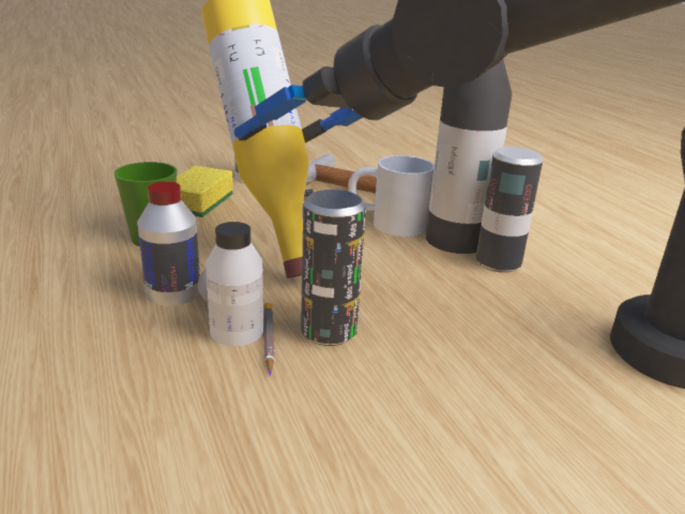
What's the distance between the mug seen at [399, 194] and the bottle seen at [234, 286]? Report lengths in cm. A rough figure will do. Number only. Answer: 30
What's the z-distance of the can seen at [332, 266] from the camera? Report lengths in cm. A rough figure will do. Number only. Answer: 52
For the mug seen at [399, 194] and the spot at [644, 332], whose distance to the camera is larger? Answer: mug seen at [399, 194]
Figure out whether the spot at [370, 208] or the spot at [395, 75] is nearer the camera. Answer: spot at [395, 75]
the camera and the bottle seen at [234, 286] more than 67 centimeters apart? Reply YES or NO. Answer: NO.
